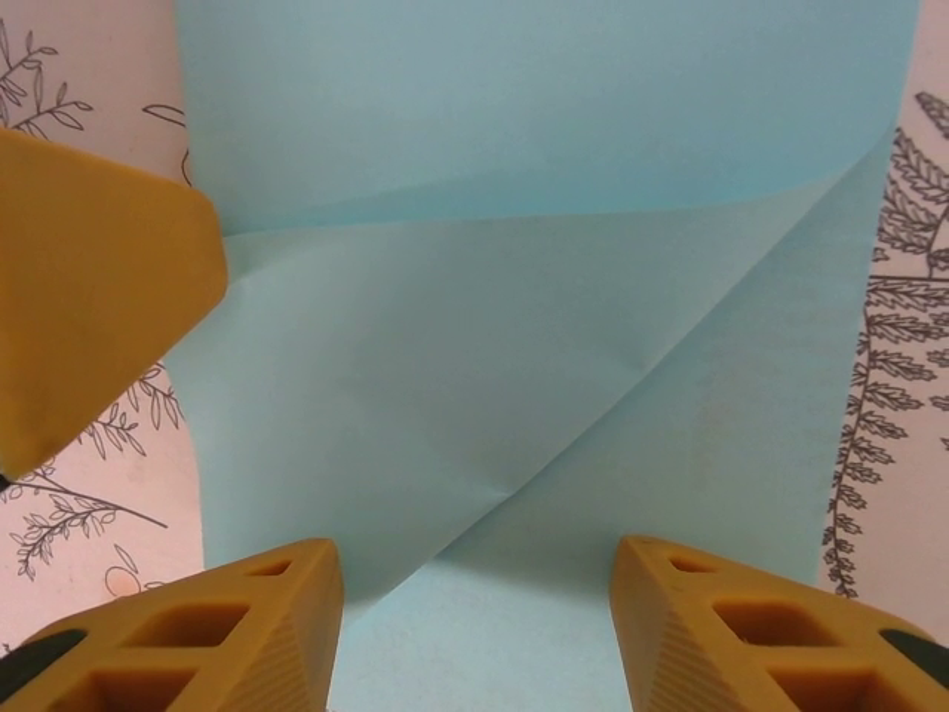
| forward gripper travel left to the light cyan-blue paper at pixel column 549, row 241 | 1.4 centimetres. |
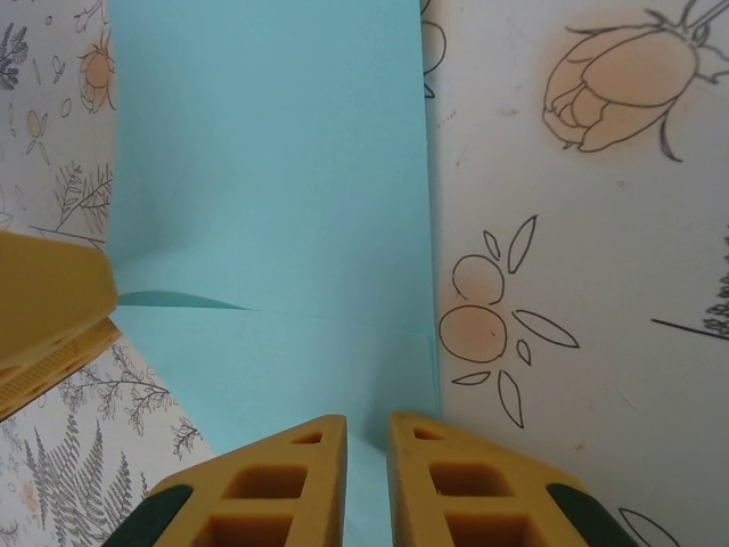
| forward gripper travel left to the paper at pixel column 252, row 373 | 2.3 centimetres. |
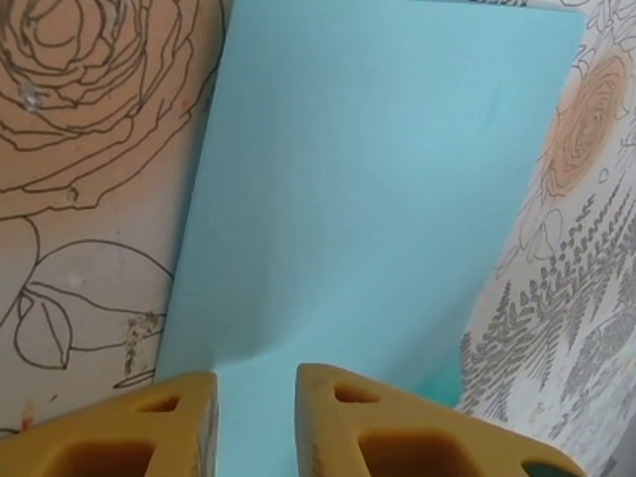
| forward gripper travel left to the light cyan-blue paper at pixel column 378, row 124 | 1.8 centimetres. |
